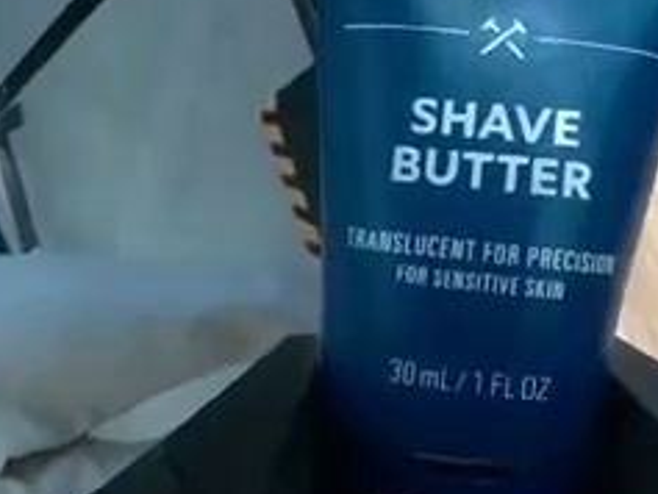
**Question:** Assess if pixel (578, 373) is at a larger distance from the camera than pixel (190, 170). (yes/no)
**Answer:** No.

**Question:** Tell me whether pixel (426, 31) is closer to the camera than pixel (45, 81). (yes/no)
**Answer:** Yes.

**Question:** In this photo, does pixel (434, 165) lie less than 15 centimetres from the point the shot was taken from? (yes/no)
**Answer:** Yes.

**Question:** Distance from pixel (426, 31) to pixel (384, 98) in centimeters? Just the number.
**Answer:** 0.7

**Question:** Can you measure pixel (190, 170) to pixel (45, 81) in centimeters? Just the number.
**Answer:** 47.5

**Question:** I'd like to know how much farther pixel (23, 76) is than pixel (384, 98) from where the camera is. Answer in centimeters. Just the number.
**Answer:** 182.5

